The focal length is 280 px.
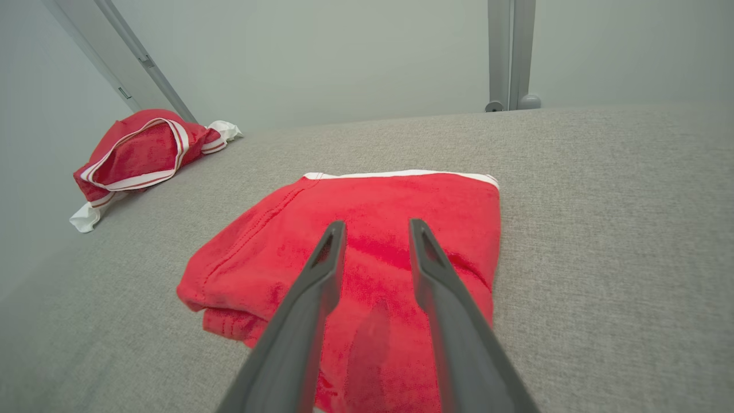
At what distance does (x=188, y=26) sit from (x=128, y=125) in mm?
443

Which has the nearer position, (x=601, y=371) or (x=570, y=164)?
(x=601, y=371)

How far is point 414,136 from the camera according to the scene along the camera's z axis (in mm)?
328

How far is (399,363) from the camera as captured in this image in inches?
4.76

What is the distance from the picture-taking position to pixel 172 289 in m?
0.250

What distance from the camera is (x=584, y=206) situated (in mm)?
191

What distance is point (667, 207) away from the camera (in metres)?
0.175

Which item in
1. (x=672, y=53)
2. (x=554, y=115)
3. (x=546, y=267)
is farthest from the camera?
(x=672, y=53)

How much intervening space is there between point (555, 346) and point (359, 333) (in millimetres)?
99

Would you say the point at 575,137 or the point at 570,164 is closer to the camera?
the point at 570,164

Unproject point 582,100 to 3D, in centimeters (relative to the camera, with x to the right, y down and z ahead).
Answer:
(40.5, -19.7, 52.2)

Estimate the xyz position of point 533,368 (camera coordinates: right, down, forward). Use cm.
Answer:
(8.2, 8.0, 13.6)

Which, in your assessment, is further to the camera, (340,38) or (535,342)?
(340,38)

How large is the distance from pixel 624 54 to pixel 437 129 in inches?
15.71

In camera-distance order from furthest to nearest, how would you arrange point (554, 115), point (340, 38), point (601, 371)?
1. point (340, 38)
2. point (554, 115)
3. point (601, 371)

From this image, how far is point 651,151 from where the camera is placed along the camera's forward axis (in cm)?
21.3

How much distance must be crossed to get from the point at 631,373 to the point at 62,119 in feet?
3.670

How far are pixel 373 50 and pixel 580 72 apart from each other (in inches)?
15.41

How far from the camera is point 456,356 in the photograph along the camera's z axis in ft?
0.204

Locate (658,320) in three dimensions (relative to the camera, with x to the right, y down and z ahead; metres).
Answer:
(0.145, 0.058, 0.134)

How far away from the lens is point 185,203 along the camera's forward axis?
0.358 meters

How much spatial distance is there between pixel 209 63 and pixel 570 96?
2.922ft

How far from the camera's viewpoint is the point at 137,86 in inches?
33.42
